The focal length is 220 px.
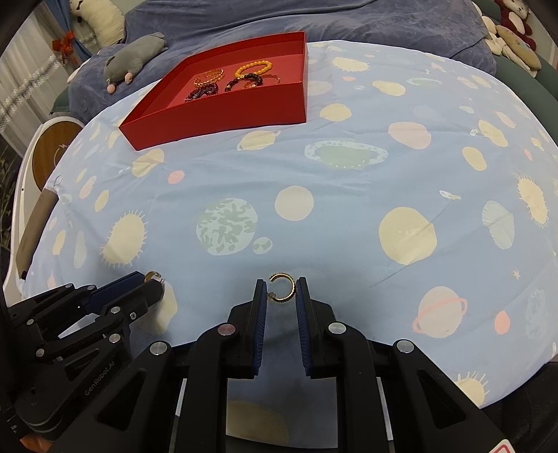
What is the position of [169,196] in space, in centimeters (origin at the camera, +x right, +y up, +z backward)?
(-10.7, 3.0, -19.7)

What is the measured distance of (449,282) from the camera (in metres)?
0.114

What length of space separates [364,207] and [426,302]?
0.264 ft

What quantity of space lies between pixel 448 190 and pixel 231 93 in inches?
8.38

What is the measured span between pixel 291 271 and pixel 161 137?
0.229 metres

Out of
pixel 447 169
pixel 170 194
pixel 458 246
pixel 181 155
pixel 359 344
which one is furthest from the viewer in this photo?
pixel 181 155

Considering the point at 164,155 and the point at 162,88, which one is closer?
the point at 164,155

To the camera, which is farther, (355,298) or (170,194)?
(170,194)

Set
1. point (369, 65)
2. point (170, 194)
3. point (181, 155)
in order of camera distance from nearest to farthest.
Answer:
point (170, 194) → point (181, 155) → point (369, 65)

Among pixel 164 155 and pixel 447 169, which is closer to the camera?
pixel 447 169

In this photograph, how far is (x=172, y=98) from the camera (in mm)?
313

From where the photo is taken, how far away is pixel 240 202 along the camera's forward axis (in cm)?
17.6

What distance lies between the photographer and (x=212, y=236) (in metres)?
0.166

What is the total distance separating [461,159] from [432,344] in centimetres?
17.2

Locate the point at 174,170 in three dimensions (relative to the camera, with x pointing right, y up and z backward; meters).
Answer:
(-0.111, 0.060, -0.214)

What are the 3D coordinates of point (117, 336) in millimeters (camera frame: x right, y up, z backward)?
(-80, -54, -79)

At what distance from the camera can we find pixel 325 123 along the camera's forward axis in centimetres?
20.4

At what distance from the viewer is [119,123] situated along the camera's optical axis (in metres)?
0.349

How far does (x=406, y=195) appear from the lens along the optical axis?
5.97 inches

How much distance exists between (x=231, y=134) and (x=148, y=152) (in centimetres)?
12.3

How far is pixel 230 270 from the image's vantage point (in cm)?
15.1

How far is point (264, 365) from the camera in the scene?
0.116m

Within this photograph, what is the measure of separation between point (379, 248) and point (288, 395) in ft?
0.364
